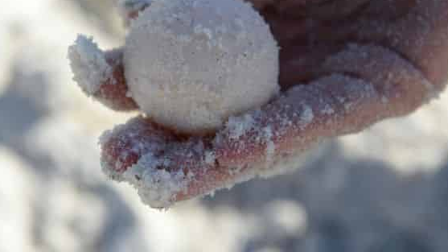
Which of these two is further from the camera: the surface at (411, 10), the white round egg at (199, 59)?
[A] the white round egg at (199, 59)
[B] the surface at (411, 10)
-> [B]
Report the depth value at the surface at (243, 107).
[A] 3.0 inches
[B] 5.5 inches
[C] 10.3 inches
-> [C]
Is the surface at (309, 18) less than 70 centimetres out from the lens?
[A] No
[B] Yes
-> [B]
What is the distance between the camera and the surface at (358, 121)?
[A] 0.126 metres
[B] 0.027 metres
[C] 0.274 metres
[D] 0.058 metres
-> [C]
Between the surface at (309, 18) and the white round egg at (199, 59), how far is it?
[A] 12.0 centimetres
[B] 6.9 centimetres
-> [B]
